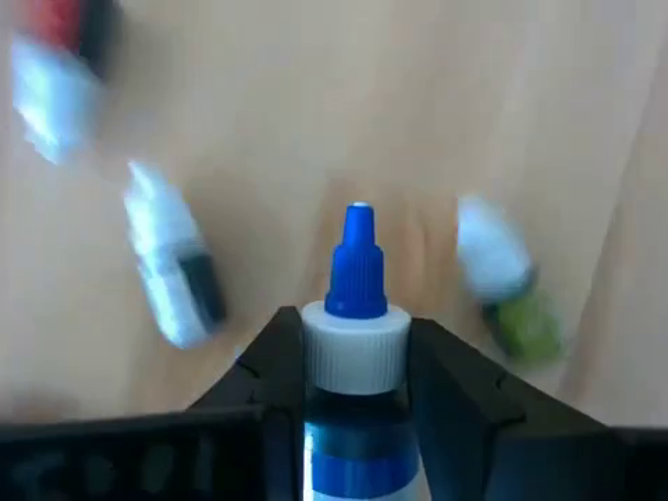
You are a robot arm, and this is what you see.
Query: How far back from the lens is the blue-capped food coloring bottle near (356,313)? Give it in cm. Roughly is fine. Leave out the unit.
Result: 10
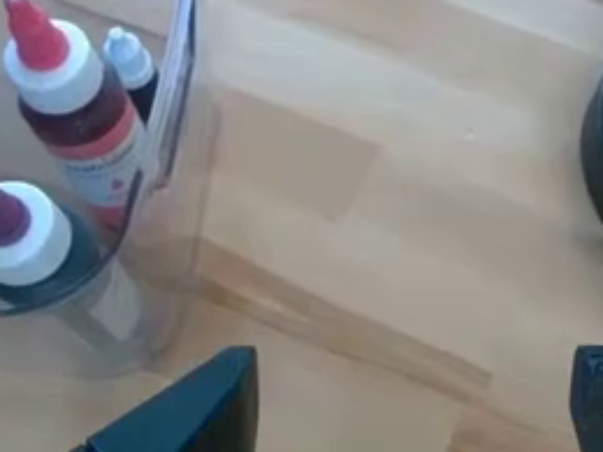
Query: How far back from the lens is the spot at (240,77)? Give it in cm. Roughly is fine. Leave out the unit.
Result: 36
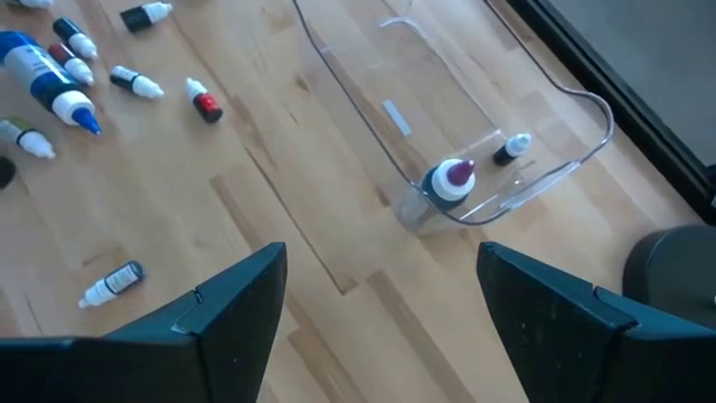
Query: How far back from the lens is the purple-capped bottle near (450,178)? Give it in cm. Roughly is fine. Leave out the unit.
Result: 25
